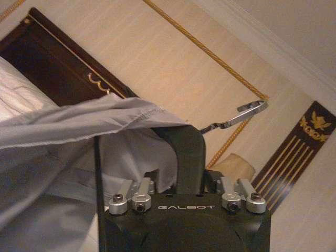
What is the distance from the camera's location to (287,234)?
5.798ft

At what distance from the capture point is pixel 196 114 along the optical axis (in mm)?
1890

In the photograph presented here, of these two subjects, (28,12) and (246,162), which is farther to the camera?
(28,12)

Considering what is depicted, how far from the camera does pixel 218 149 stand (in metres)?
1.85

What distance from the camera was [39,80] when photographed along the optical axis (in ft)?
5.99

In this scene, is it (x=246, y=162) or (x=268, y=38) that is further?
(x=268, y=38)

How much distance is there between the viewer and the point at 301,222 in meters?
1.79

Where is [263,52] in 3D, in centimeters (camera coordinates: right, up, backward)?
(92.6, 74.0, -200.3)

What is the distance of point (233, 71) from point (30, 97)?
169.2 centimetres

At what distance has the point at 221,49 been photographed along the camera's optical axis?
2007mm

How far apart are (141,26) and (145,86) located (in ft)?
2.00

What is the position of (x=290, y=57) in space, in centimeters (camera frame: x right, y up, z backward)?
(116.9, 68.1, -197.8)

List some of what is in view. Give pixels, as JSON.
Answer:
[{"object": "clothes hanger", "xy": [98, 173]}]

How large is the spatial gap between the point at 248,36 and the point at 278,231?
1799 millimetres

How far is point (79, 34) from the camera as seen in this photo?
1.96 m

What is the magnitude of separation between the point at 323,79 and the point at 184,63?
4.379 ft

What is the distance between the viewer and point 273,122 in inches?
75.61
